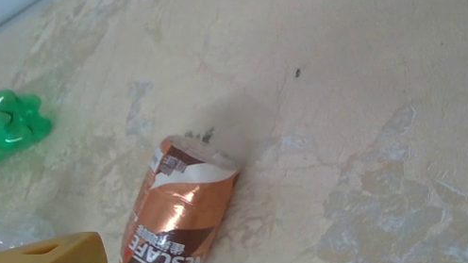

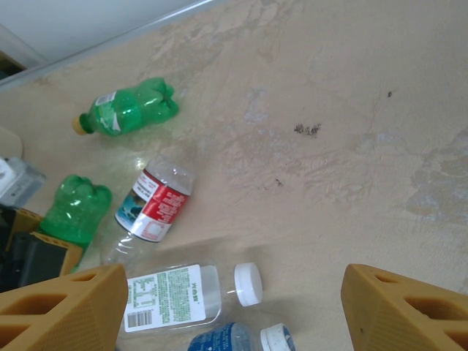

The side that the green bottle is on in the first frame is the left.
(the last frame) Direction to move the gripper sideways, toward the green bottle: left.
